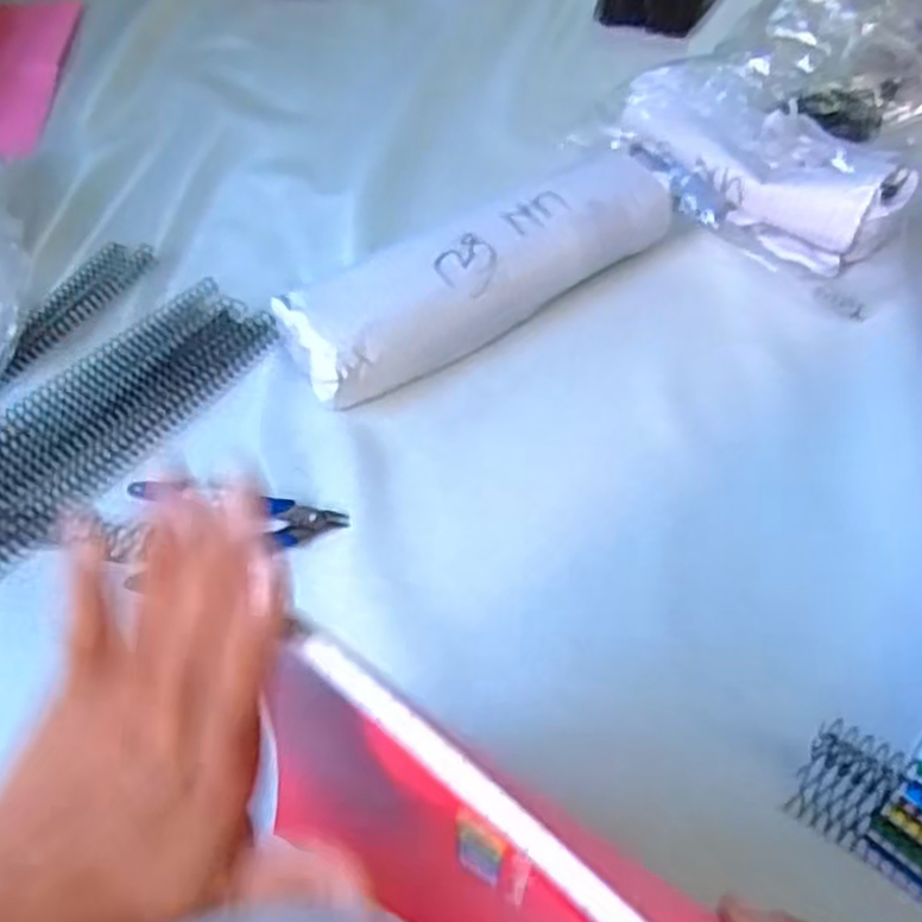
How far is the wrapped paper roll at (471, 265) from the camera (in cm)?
60.3
